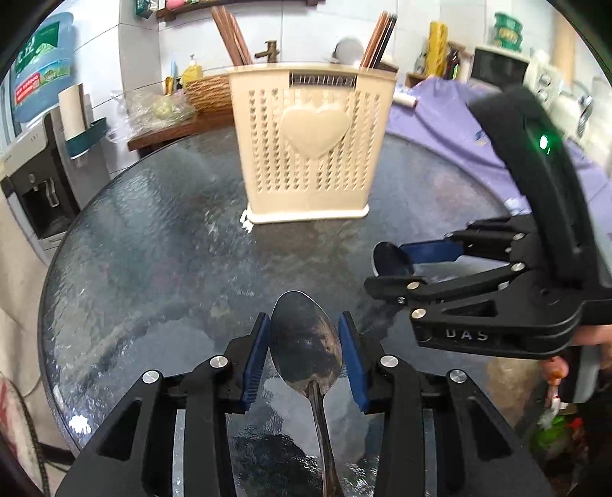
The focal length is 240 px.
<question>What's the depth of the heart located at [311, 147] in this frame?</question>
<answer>7.4in or so.</answer>
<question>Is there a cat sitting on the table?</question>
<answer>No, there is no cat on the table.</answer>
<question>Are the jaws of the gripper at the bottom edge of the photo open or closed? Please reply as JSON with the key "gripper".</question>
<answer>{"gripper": "open"}</answer>
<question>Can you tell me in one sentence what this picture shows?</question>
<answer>A black gripper with blue-lined fingers has a metal spoon between its jaws over a round, dark glass-like table, with a second gripper on the right and a cream utensil holder further back.</answer>
